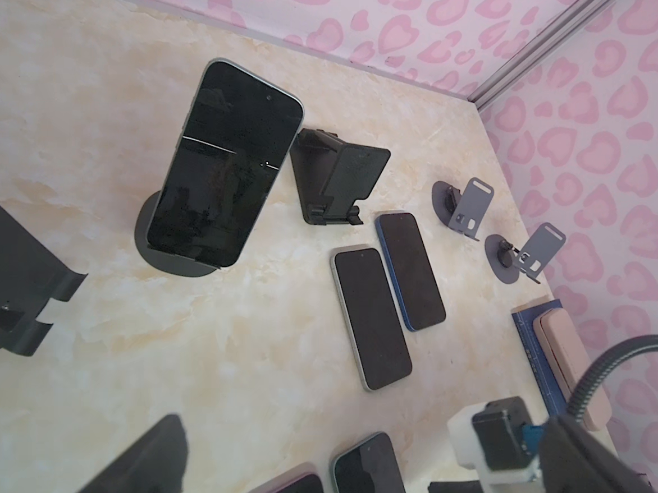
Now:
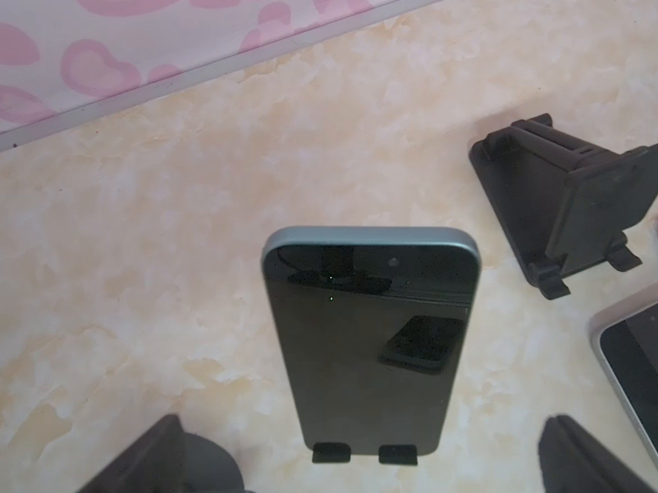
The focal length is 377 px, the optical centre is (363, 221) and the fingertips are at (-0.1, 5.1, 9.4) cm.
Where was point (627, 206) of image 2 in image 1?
[362, 180]
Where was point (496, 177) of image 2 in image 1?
[300, 159]
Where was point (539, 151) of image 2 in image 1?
[327, 142]
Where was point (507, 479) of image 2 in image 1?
[265, 321]
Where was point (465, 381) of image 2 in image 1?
[253, 260]
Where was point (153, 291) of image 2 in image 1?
out of view
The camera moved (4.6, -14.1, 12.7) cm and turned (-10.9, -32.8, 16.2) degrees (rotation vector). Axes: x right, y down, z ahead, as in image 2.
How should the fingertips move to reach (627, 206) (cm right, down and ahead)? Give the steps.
In image 1: (362, 180)
Lens distortion: small
Without the rotation = (362, 180) rotated by (10.9, 32.8, -16.2) degrees = (580, 56)
Parallax in y = 56 − 206 = -150 px
Pixels from centre = 56 − 221 = -165 px
Depth = (focal length × move down − pixels from centre × move ahead) ÷ parallax = (377 × (-14.1) − (-165) × 12.7) ÷ (-150) = (-5315.7 − (-2095.5)) ÷ (-150) = -3220.2 ÷ (-150) = 21.5 cm
Right of the camera ≈ 15.2 cm
Down from the camera ≈ -0.9 cm
Offset = (right, down, depth) − fingertips = (15.2, -0.9, 21.5) − (-0.1, 5.1, 9.4) = (15.3, -6.0, 12.1) cm
Between the fingers? no
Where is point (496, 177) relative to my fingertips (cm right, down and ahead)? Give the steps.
In image 1: (300, 159)
Lens distortion: small
Without the rotation = (300, 159) rotated by (10.9, 32.8, -16.2) degrees = (496, 64)
Parallax in y = 64 − 177 = -113 px
Pixels from centre = 64 − 221 = -157 px
Depth = (focal length × move down − pixels from centre × move ahead) ÷ parallax = (377 × (-14.1) − (-157) × 12.7) ÷ (-113) = (-5315.7 − (-1993.9)) ÷ (-113) = -3321.8 ÷ (-113) = 29.4 cm
Right of the camera = (x − centre x) × depth ÷ focal length = (496 − 363) × 29.4 ÷ 377 = 10.4 cm
Down from the camera = (y − centre y) × depth ÷ focal length = (177 − 221) × 29.4 ÷ 377 = -3.4 cm
Offset = (right, down, depth) − fingertips = (10.4, -3.4, 29.4) − (-0.1, 5.1, 9.4) = (10.5, -8.5, 20.0) cm
Between the fingers? no
